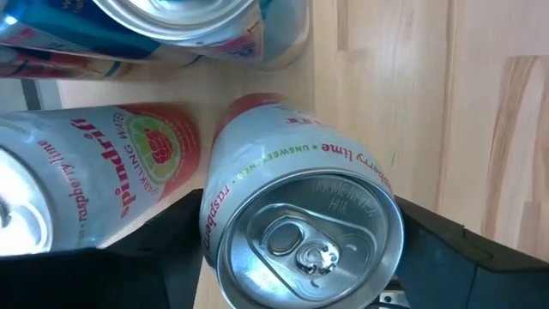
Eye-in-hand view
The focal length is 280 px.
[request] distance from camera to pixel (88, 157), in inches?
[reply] 4.2 inches.
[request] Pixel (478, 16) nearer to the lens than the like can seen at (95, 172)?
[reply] No.
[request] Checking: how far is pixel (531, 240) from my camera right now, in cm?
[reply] 33.9 centimetres.
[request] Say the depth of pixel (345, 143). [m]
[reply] 0.081 metres.
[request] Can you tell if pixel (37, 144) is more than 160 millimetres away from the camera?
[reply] No.
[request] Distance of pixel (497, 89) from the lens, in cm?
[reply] 30.5 centimetres.
